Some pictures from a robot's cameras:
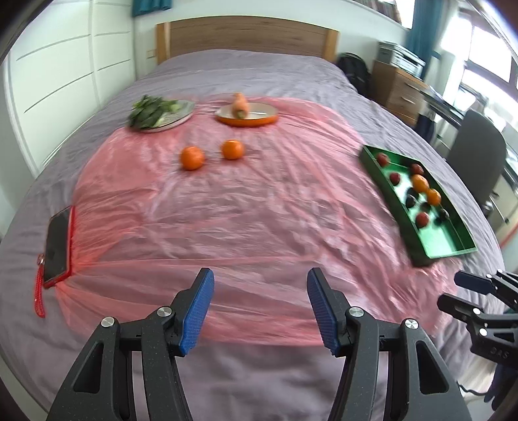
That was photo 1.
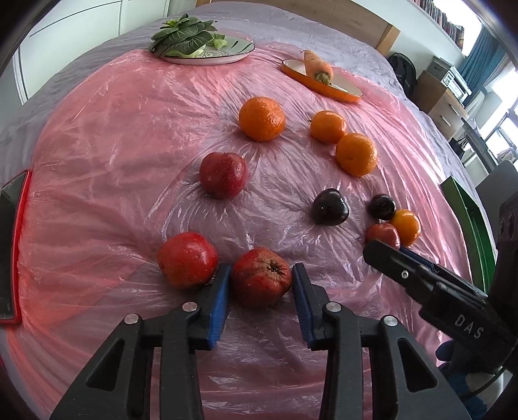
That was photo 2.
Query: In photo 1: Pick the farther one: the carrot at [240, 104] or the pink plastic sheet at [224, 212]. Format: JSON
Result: {"answer": "carrot"}
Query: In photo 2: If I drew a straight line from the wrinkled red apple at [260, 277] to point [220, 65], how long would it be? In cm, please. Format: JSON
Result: {"answer_cm": 30.4}
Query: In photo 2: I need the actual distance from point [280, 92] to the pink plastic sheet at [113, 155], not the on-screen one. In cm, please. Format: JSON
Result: {"answer_cm": 20.9}
